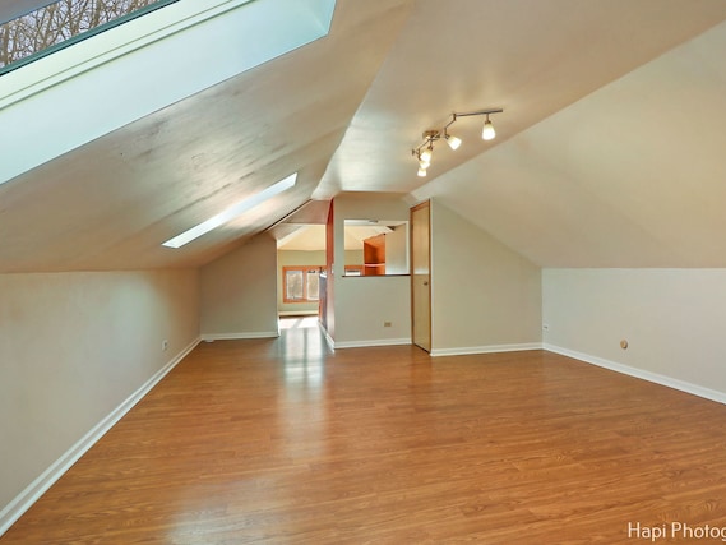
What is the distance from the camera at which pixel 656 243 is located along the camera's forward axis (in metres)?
3.14

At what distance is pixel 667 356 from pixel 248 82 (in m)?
4.37

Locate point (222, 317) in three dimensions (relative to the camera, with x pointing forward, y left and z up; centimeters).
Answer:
(642, 248, -79)

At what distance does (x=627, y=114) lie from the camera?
7.10ft

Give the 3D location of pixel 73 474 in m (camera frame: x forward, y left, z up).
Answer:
(2.17, 1.71, -1.19)

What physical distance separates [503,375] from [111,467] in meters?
3.57

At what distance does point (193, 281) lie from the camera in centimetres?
586

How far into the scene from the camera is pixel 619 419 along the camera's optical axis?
2.76 meters

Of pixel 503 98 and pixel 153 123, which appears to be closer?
pixel 153 123

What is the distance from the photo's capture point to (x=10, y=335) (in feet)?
6.09

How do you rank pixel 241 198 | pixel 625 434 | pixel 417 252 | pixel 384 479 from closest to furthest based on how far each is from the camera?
pixel 384 479 → pixel 625 434 → pixel 241 198 → pixel 417 252

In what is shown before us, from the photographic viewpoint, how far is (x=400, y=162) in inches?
138

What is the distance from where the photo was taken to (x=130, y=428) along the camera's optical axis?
2801mm

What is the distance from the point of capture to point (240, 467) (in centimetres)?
222

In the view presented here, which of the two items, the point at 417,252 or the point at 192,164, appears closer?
the point at 192,164

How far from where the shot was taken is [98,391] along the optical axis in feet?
8.81

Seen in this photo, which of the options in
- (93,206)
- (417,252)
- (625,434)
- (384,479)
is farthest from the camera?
(417,252)

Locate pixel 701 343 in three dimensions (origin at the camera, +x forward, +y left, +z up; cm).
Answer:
(316, -311, -66)

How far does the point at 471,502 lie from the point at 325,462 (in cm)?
90

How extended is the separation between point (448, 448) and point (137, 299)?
10.2 ft

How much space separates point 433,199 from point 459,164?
129cm

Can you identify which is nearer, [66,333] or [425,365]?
[66,333]

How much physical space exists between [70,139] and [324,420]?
2.46m
